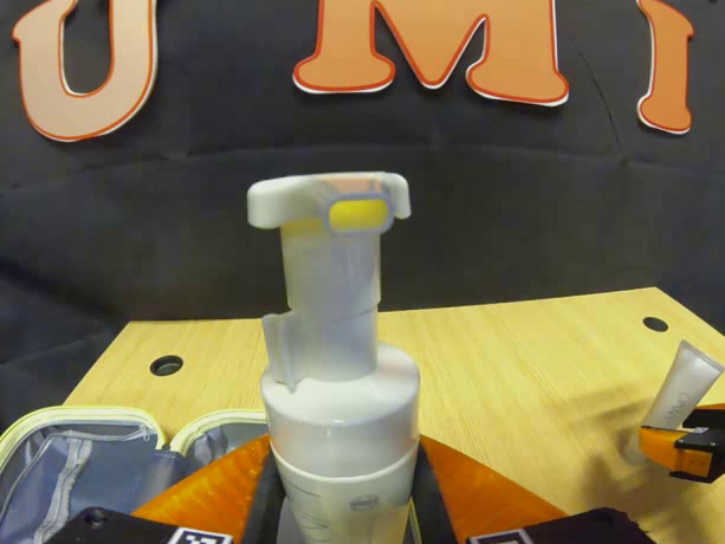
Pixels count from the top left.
Say the depth of the open pale-yellow suitcase at <66, 465>. Answer in a sentence. It's about 278 mm away.
am i right that the surface at <183, 493> is further from camera than the surface at <392, 246> No.
Can you see whether the surface at <466, 304> or the white pump bottle at <336, 406> is farther from the camera? Answer in a sentence. The surface at <466, 304>, it's more distant.
